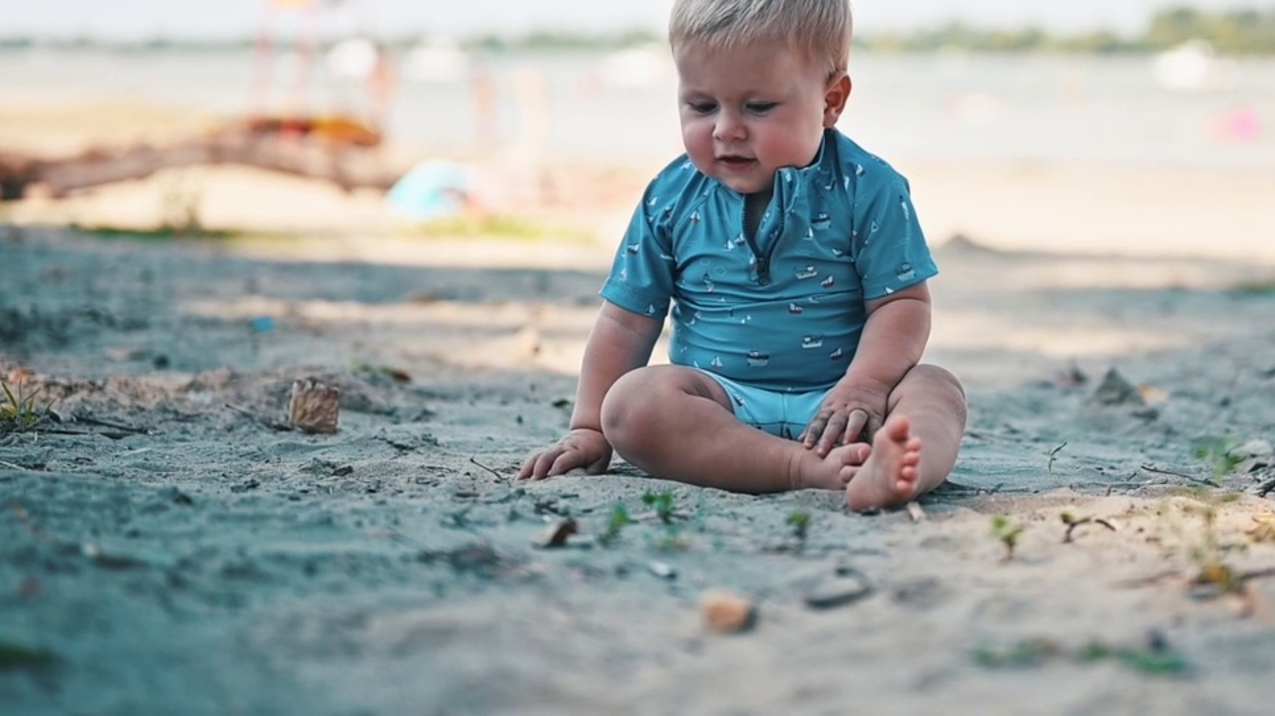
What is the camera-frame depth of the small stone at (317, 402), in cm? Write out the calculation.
Edge pixels: (311, 377), (311, 434)
Actual size across the line of sight ≈ 14.2 cm
Apparent size = 434 − 377 = 57 px
Focal length ≈ 1470 px
Depth = focal length × actual size ÷ apparent size = 1470 × 14.2 ÷ 57 = 366.2 cm
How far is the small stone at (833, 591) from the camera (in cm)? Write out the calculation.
Edge pixels: (803, 603), (867, 576)
Actual size across the line of sight ≈ 10.4 cm
Apparent size = √((867 − 803)² + (603 − 576)²) = 69 px
Depth = focal length × actual size ÷ apparent size = 1470 × 10.4 ÷ 69 = 221.6 cm
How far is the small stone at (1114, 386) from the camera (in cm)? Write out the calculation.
Edge pixels: (1090, 398), (1144, 398)
Actual size across the line of sight ≈ 16.6 cm
Apparent size = 1144 − 1090 = 54 px
Depth = focal length × actual size ÷ apparent size = 1470 × 16.6 ÷ 54 = 451.9 cm
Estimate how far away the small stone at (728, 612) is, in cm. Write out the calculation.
Edge pixels: (700, 613), (757, 613)
Actual size across the line of sight ≈ 7.9 cm
Apparent size = 757 − 700 = 57 px
Depth = focal length × actual size ÷ apparent size = 1470 × 7.9 ÷ 57 = 203.7 cm
